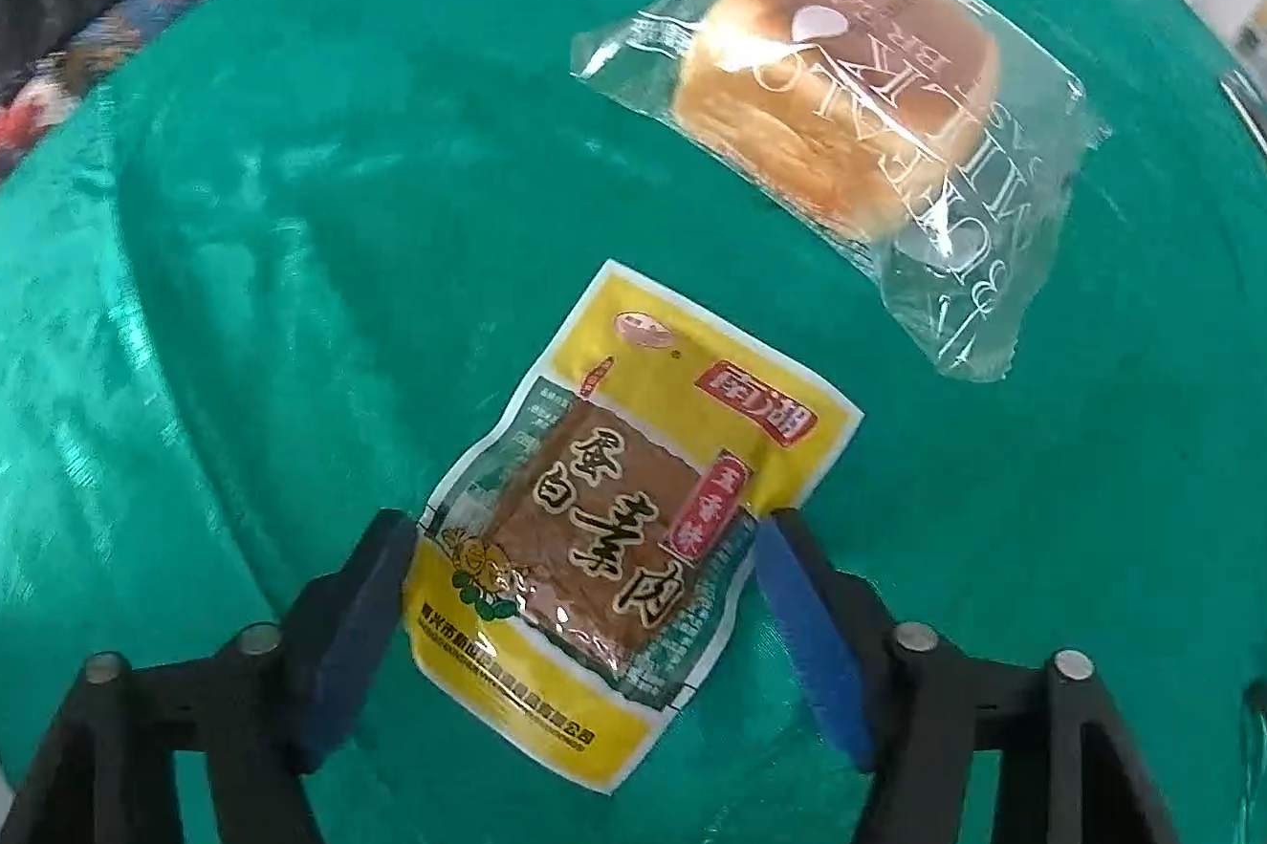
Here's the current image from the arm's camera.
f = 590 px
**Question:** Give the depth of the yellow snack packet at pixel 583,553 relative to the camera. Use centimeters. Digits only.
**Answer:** 9.9

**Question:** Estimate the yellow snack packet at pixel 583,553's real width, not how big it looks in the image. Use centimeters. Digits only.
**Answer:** 5.5

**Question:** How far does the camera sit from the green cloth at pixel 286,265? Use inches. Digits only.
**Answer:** 4.8

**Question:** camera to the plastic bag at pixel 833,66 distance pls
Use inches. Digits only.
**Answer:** 4.2

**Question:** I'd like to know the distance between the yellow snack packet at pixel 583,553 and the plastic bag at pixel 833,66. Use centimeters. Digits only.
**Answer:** 11.2

